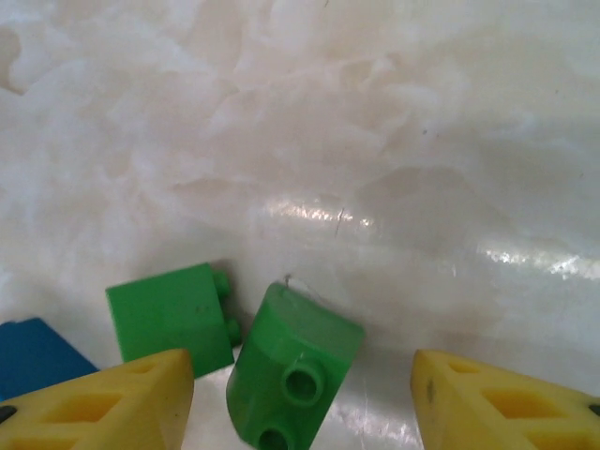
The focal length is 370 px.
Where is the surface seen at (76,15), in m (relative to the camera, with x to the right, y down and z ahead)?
(-0.084, -0.080, 0.137)

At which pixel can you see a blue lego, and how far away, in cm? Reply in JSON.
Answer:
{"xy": [33, 355], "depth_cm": 12.6}

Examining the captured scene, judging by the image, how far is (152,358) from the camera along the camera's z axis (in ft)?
0.273

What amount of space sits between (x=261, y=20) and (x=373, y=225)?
0.074 m

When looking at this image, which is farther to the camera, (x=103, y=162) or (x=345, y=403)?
(x=103, y=162)

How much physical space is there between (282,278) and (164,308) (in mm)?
36

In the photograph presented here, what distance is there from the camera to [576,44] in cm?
9.2

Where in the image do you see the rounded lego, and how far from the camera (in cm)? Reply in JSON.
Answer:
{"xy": [291, 366], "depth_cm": 8.3}

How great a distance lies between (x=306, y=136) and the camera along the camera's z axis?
11.3cm

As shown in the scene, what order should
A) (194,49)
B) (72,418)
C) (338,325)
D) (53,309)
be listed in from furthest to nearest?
(53,309) → (194,49) → (338,325) → (72,418)

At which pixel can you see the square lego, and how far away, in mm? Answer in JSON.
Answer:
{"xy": [172, 319], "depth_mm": 104}

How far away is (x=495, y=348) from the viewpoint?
9.9cm

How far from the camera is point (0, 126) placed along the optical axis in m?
0.150

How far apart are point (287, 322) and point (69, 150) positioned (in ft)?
0.366

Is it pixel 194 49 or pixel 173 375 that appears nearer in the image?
pixel 173 375

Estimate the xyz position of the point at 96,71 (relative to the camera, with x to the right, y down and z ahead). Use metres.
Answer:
(-0.076, -0.058, 0.135)

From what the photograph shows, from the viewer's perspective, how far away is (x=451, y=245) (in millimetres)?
102

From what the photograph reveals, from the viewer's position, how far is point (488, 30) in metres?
0.098

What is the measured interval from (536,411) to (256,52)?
0.118 meters

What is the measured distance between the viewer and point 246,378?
3.64 inches
